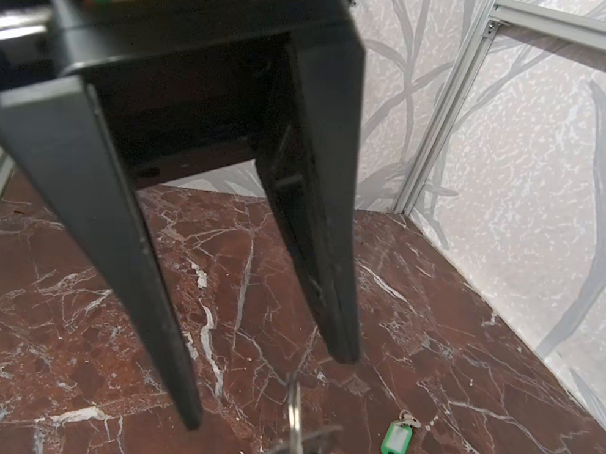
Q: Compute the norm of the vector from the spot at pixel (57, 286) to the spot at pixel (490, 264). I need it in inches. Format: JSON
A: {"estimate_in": 26.3}
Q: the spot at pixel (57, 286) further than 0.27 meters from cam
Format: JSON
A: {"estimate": true}
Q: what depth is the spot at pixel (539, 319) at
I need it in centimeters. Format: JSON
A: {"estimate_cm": 65.1}
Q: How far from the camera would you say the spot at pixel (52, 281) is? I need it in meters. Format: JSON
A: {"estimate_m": 0.433}
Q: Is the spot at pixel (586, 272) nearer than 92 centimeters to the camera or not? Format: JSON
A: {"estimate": true}
